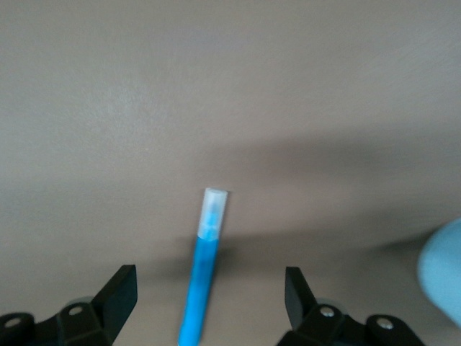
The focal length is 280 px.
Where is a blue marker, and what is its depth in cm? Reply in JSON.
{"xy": [202, 267], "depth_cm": 21.1}
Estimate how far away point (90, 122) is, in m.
0.203
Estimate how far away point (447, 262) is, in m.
0.200
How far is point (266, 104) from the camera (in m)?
0.195
